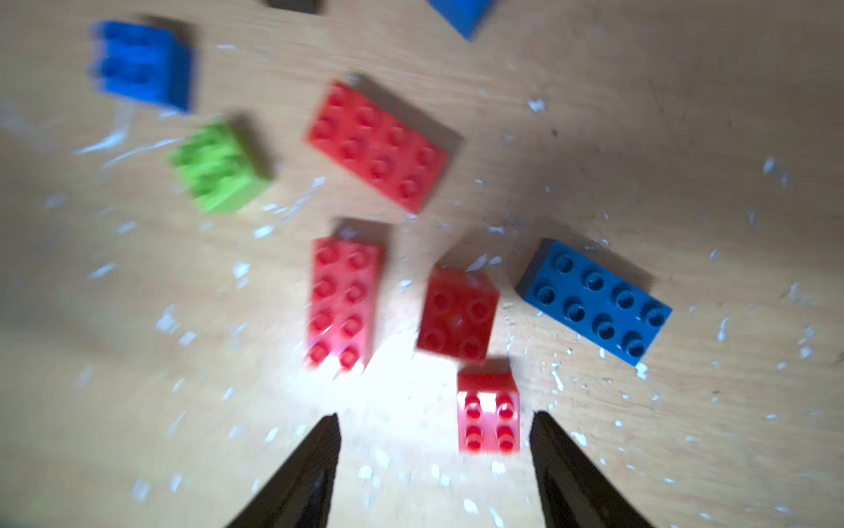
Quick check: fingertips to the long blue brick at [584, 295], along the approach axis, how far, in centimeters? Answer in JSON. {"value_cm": 5.7}
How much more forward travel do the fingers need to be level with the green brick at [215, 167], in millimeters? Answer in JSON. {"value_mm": 87}
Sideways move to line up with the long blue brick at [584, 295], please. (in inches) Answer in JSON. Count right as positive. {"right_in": 2.9}
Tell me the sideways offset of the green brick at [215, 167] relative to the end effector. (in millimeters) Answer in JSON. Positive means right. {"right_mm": -107}
